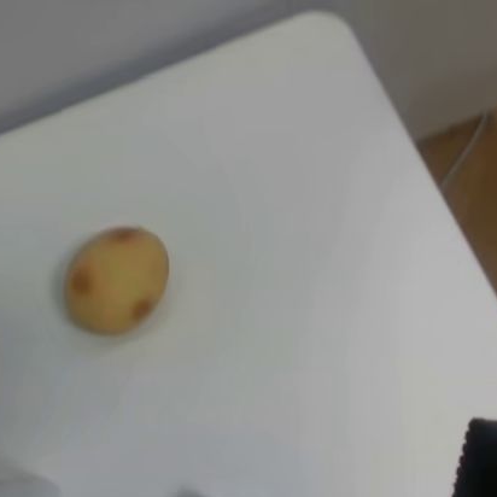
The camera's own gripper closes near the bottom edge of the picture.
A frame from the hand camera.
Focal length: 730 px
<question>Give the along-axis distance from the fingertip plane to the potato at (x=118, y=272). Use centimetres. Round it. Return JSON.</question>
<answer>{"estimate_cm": 32}</answer>
